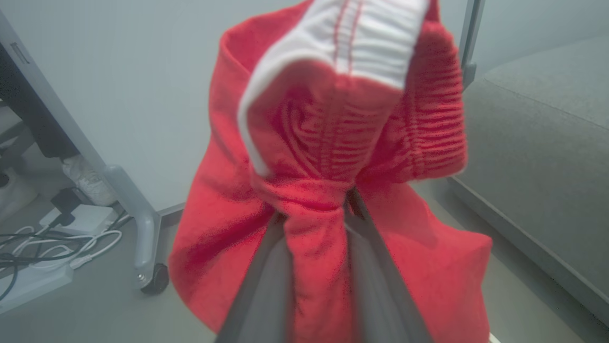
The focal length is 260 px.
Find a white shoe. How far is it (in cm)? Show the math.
Position in the image: (77, 168)
Edges: (67, 158), (110, 204)
Size in pixels = √((110 − 67)² + (204 − 158)²) = 63 px
Actual size ≈ 20.7 cm
Depth = focal length × actual size / size in pixels = 260 × 20.7 / 63 = 85.4 cm
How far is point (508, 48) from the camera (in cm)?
85.6
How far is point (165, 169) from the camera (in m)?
0.60
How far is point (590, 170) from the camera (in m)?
0.33
